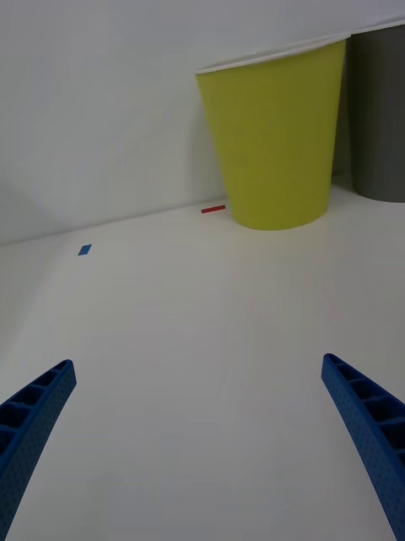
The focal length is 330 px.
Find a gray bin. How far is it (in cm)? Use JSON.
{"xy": [379, 109], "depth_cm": 44.0}
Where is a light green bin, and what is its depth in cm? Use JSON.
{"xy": [273, 139], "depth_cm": 42.3}
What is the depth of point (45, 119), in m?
0.57
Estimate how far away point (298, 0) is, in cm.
48.9
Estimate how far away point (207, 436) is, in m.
0.25
